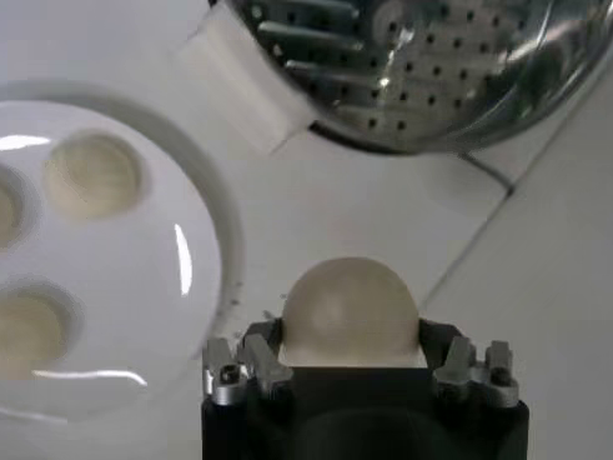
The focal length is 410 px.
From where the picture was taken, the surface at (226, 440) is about 13.2 centimeters away.
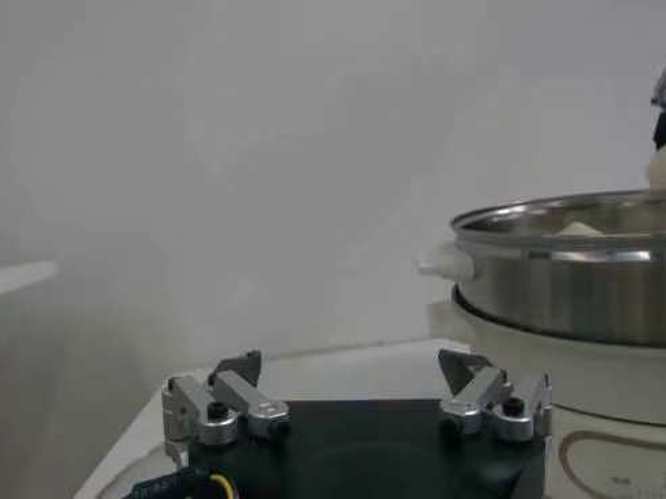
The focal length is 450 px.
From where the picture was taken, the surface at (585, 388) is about 29.8 centimeters away.
